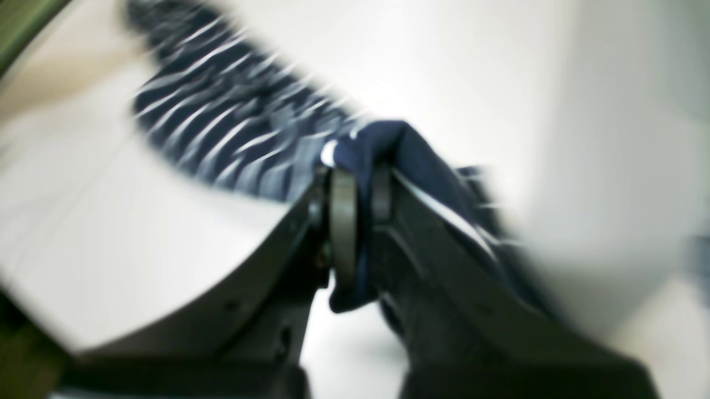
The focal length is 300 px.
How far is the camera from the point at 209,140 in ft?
1.14

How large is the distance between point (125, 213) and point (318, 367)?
0.26 m

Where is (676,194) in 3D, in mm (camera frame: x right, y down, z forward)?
(318, -6, 297)

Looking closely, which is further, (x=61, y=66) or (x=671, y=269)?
(x=61, y=66)

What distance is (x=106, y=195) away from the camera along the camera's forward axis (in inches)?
13.29

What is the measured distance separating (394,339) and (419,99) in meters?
0.26

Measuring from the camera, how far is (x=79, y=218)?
330 mm

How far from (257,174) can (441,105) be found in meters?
0.22

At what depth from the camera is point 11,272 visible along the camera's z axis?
314 millimetres

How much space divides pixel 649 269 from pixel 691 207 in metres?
0.08

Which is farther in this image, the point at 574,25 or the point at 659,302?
the point at 574,25

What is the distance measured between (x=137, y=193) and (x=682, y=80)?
2.088 feet

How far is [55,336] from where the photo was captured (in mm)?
289

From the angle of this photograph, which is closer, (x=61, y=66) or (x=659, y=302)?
(x=659, y=302)

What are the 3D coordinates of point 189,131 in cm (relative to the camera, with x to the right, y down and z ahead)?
(-19.4, -8.1, 35.4)

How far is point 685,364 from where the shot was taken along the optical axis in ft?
0.81

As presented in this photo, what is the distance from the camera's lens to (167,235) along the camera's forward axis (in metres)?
0.32

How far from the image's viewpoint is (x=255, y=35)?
408mm

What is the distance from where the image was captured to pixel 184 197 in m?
0.33

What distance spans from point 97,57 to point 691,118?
737 mm

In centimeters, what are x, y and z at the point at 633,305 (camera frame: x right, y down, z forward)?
(24.5, 9.3, 26.5)
